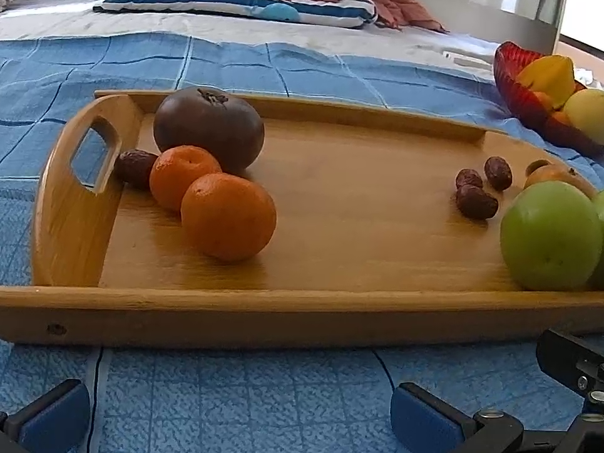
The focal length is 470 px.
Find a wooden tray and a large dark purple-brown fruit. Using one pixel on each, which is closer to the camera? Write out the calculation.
Wooden tray: at (308, 311), depth ≈ 16.9 cm
Large dark purple-brown fruit: at (208, 129), depth ≈ 25.4 cm
Comparison: 16.9 < 25.4
Closer: wooden tray
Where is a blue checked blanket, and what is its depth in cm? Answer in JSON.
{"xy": [246, 430], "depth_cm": 15.1}
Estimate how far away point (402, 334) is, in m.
0.182
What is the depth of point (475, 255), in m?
0.243
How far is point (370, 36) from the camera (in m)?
0.967
